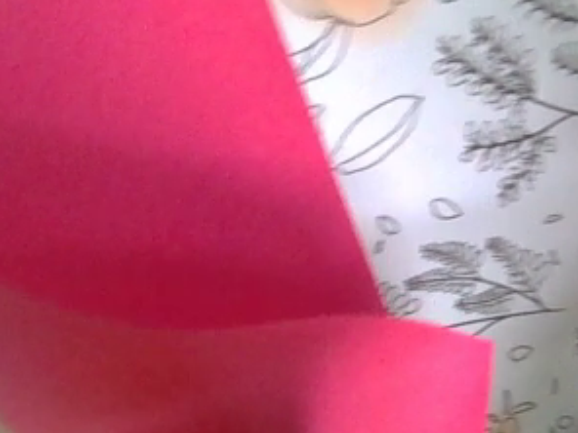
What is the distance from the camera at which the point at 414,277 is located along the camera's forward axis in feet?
0.438

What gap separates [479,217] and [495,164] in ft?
0.033

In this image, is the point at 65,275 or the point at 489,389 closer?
the point at 65,275

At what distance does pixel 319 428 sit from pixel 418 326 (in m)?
0.028

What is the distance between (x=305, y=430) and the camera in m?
0.116

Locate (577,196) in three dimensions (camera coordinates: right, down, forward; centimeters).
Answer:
(5.8, -0.4, 15.4)

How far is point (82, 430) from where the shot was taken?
0.103 metres

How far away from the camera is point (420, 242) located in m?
0.133

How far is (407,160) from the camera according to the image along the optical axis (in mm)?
129

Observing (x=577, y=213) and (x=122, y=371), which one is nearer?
(x=122, y=371)

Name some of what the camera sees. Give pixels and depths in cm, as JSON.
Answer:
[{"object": "sheet", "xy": [84, 215], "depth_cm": 9.9}]

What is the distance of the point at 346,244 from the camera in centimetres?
12.3

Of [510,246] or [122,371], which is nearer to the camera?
[122,371]

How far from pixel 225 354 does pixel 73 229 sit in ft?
0.098

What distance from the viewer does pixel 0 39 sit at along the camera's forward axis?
3.57 inches

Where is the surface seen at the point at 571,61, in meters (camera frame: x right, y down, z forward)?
(0.055, -0.030, 0.149)

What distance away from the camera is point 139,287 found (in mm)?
104

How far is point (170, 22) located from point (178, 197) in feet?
0.077
